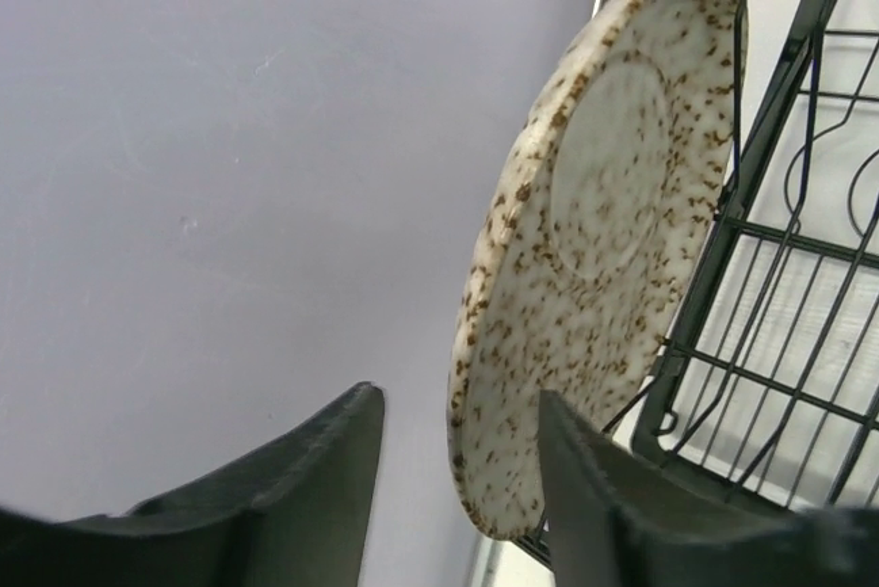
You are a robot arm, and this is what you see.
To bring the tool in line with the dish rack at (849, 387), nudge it right.
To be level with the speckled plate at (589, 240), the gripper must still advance 50 millimeters.
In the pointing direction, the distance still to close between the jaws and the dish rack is 113 millimeters.
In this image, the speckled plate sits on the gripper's right.
